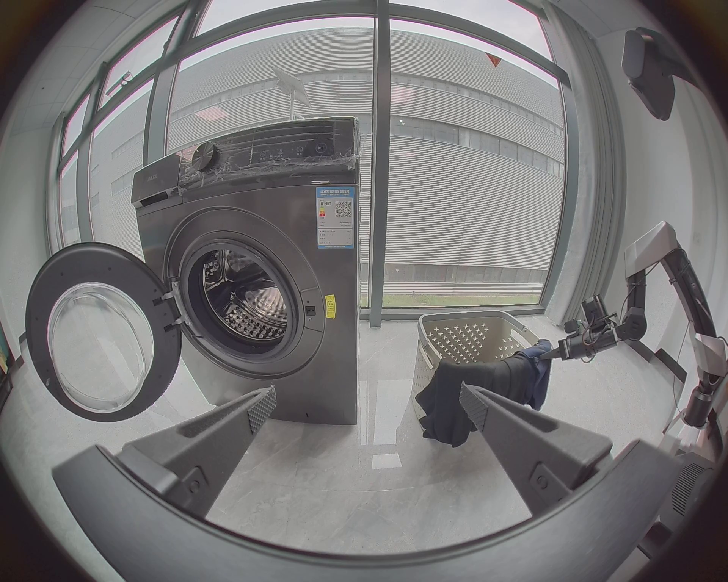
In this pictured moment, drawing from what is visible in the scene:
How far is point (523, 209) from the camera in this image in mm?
1038

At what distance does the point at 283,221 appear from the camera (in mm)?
333

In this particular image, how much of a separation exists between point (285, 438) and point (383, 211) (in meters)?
1.032

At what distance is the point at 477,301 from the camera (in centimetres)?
133.0

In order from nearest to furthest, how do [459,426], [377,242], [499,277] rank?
[459,426] < [377,242] < [499,277]

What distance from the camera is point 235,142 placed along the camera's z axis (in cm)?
26.9

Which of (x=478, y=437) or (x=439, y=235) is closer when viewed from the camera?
(x=478, y=437)

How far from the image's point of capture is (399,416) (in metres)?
0.632

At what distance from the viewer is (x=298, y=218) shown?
0.331 metres

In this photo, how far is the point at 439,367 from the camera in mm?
418

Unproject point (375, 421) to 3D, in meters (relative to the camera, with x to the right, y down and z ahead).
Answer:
(0.038, 0.467, 0.615)

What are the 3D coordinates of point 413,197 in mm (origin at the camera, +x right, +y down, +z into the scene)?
(268, -510, 1014)

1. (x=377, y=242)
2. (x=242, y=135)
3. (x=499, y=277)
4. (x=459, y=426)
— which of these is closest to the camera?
(x=242, y=135)

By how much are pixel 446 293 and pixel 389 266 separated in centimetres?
45.1

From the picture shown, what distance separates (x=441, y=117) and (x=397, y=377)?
52.75 inches

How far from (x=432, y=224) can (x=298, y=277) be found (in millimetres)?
944

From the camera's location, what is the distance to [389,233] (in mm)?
1105

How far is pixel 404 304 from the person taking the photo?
4.283ft

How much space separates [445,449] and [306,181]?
0.814 metres

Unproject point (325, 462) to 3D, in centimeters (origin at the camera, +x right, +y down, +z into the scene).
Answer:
(-11.8, 52.4, 47.3)

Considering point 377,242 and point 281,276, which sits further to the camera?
point 377,242

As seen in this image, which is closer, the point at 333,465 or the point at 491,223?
the point at 333,465

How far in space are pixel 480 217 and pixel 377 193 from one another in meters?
0.673
